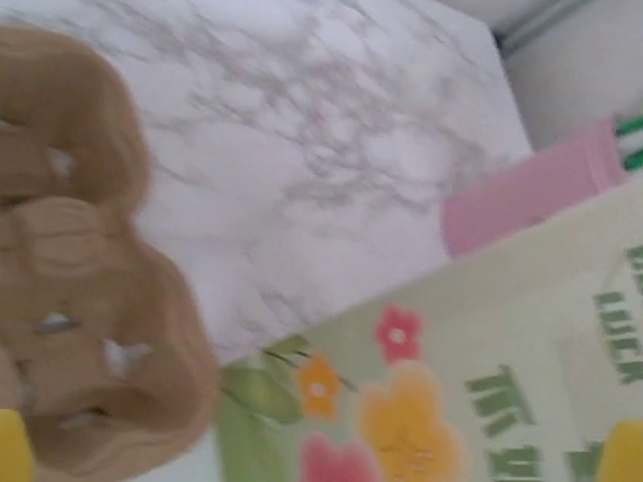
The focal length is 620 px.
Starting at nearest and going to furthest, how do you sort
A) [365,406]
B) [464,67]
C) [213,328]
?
[365,406] < [213,328] < [464,67]

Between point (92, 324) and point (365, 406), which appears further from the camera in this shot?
point (92, 324)

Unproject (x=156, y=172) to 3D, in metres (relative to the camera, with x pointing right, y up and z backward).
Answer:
(-0.099, 0.041, -0.373)

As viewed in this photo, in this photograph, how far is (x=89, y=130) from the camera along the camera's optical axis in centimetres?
31.6

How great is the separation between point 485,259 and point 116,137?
0.642ft

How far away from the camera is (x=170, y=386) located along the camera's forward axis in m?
0.29

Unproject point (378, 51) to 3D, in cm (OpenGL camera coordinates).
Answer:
(5.3, 17.5, -57.9)

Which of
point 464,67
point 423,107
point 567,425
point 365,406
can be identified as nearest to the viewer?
point 567,425

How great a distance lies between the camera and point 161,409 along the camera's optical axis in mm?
290

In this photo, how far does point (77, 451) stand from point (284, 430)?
0.304 ft

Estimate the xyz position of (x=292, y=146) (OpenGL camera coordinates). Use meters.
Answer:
(-0.021, 0.069, -0.458)

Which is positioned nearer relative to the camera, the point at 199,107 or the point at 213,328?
the point at 213,328

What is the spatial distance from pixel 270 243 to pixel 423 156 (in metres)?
0.21

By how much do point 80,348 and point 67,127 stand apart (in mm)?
115

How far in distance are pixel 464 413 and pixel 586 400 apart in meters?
0.04

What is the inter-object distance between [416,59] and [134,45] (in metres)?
0.31

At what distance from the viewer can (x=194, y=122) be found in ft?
1.33

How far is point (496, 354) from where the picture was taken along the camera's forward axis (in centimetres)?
20.6

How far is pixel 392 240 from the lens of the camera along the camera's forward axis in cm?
49.1

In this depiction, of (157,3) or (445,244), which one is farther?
(445,244)

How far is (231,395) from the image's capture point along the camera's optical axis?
12.91 inches

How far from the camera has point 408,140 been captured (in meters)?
0.56

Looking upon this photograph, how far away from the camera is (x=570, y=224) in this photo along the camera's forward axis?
183mm
